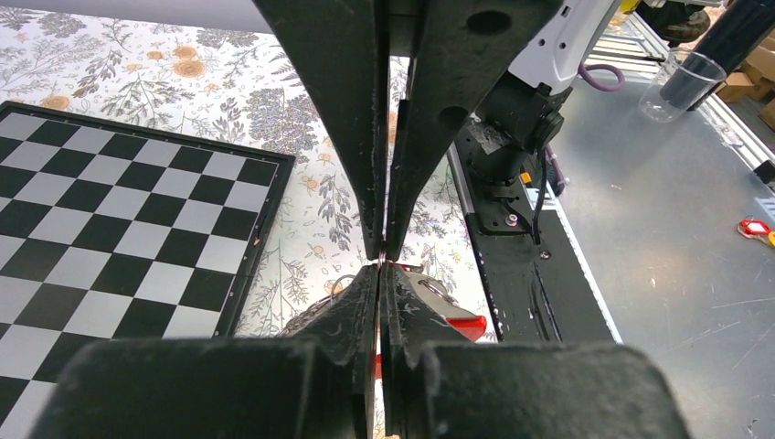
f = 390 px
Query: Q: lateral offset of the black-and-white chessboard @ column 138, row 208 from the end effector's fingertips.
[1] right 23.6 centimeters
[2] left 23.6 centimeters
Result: [2]
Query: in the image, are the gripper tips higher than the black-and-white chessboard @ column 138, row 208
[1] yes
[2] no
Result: [2]
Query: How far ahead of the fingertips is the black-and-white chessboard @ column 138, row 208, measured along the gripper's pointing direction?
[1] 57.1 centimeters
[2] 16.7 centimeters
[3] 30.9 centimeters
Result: [2]
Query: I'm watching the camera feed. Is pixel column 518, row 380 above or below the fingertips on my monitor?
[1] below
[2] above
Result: [1]
